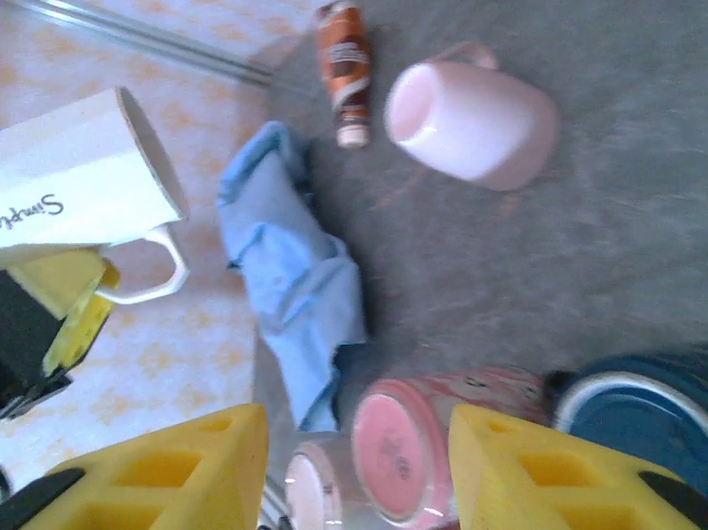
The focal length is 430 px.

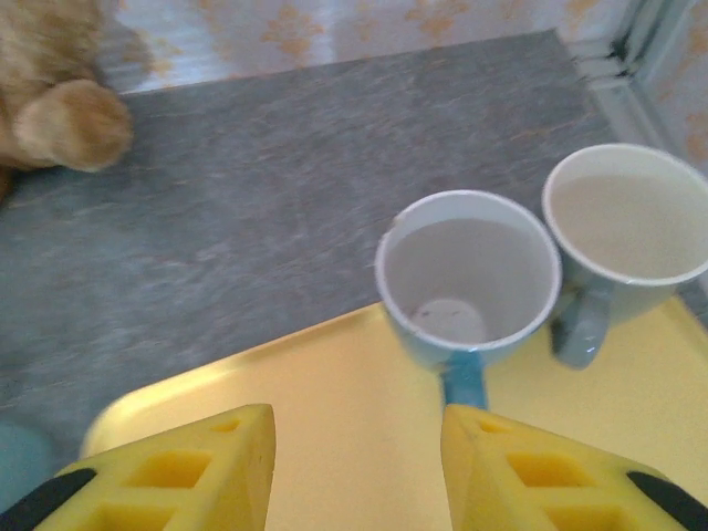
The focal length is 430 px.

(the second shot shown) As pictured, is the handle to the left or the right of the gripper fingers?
right
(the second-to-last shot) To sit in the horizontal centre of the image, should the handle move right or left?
right
